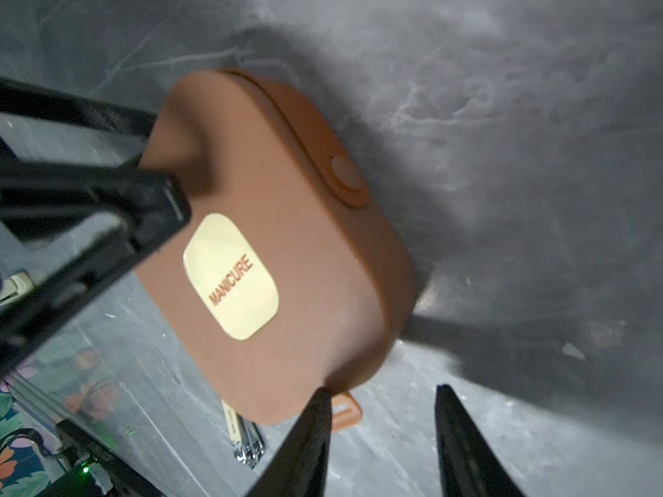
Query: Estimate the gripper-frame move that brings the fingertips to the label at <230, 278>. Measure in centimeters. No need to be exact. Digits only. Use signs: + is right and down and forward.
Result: -5, -3, 2
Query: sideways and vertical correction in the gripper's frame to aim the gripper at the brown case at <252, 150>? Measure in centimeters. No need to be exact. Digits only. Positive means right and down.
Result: -4, -7
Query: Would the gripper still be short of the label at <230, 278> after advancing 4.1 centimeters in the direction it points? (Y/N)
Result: N.
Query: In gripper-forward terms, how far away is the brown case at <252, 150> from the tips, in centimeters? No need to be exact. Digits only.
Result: 2
